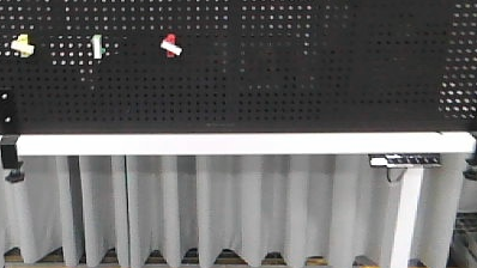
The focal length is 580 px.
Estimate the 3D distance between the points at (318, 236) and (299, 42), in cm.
117.5
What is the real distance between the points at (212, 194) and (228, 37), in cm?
98.5
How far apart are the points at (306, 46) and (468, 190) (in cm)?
143.2
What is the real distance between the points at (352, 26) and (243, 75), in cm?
20.7
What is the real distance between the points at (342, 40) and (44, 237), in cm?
139.9
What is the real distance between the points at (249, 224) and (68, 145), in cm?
100.7
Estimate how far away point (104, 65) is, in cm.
103.4
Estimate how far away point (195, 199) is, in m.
1.983
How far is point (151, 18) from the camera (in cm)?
99.7
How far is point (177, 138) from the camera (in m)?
1.095
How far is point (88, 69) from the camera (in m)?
1.042
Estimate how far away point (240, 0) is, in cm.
98.9
